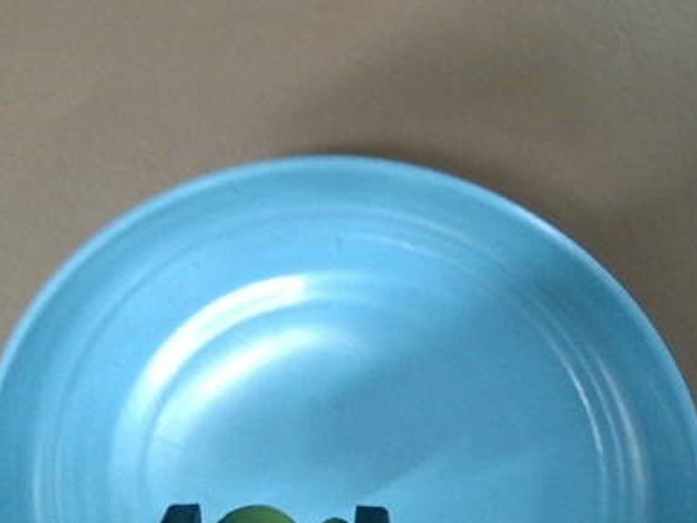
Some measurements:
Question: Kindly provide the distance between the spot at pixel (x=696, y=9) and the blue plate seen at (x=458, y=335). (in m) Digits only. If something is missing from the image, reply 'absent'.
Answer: 0.107

